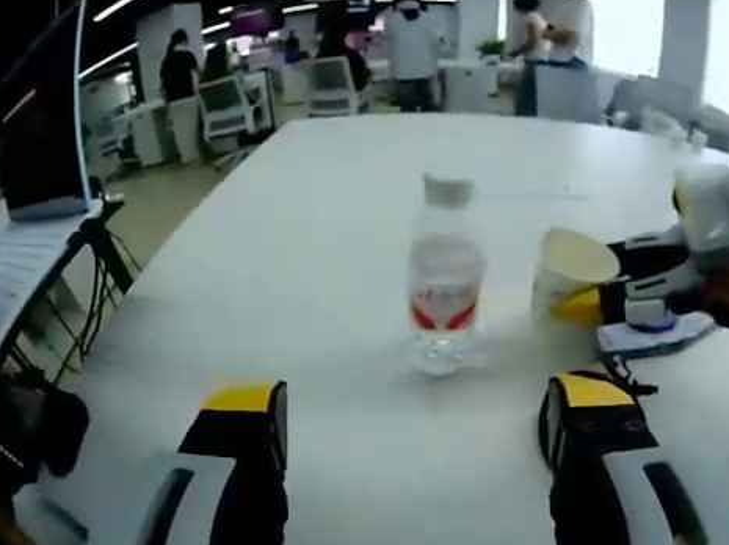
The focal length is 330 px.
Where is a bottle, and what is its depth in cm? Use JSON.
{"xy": [446, 259], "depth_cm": 20.6}
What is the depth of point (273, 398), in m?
0.092
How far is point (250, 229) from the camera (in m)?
0.479
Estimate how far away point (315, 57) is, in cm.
237.2
